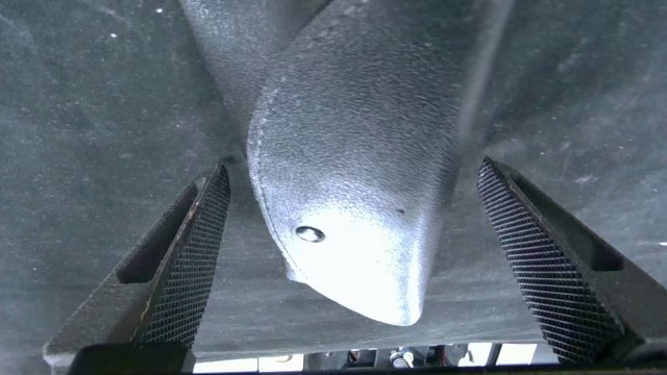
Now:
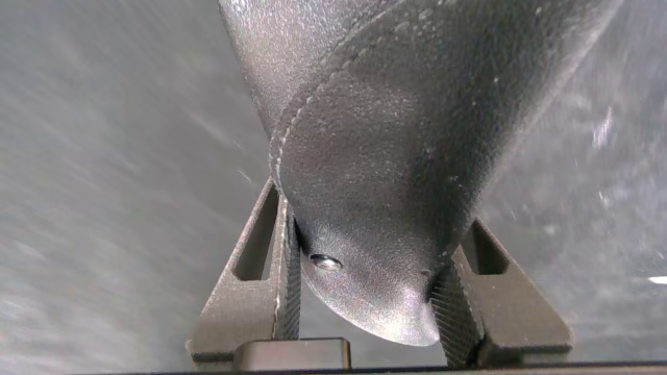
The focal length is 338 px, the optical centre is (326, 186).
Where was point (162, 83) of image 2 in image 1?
out of view
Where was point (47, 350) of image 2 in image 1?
out of view
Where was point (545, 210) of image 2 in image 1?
[593, 152]
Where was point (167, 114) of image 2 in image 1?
out of view
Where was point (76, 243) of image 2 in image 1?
out of view
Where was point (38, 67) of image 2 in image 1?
out of view
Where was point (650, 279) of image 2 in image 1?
[657, 242]
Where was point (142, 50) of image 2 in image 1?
out of view
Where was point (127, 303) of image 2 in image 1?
out of view
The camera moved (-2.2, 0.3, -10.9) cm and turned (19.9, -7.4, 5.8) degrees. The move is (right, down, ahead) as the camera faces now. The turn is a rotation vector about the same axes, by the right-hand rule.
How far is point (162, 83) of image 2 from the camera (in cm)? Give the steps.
Same point in image 1: out of view, so can't triangulate
Estimated depth ~ 17.9 cm
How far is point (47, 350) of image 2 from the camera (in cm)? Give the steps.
Same point in image 1: out of view, so can't triangulate
Estimated depth ~ 26.8 cm
